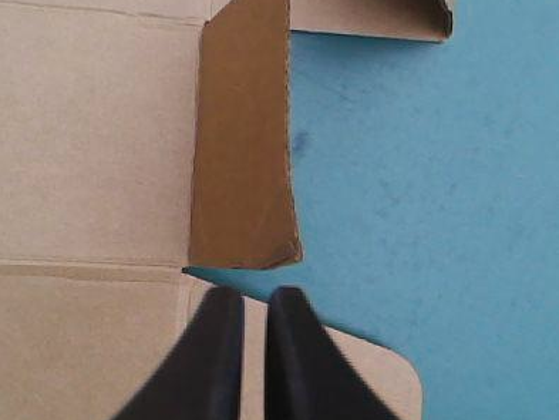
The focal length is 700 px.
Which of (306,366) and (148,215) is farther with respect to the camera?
(148,215)

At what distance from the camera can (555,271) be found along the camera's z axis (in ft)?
1.013

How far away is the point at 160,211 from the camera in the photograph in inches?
11.01

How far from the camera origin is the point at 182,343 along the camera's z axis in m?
0.098

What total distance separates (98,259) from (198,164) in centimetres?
5.4

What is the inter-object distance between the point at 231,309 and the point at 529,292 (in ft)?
0.749

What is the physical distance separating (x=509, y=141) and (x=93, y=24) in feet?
0.594

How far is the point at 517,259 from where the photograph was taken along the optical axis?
0.306 metres

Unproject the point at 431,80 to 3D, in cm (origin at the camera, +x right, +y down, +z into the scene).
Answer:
(6.5, -5.5, 29.9)

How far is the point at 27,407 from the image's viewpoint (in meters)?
0.273

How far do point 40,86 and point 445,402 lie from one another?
20.8 cm

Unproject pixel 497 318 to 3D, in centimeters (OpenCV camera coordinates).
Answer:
(9.1, 4.5, 30.5)

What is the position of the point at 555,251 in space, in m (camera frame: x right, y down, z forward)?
(0.117, 0.017, 0.309)

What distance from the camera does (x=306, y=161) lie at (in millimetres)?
290

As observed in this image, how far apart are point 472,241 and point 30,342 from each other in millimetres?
183

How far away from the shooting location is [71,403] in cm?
27.6

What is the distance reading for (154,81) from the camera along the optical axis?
0.278 m

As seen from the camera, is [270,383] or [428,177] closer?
[270,383]

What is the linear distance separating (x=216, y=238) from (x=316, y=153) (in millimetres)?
64

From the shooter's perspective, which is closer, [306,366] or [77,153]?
[306,366]

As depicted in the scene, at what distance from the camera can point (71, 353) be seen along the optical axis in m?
0.275
